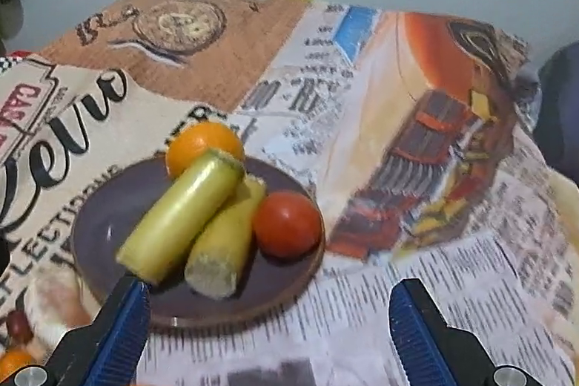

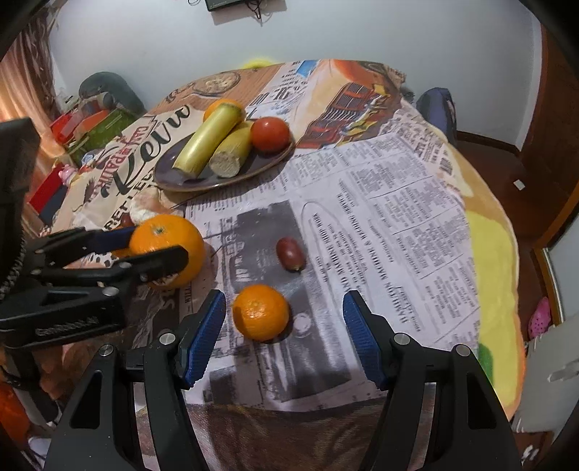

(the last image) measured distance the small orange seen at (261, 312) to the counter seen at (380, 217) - 13.0 cm
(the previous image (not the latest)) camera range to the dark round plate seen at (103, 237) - 34.3 cm
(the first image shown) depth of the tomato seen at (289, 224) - 32.0 cm
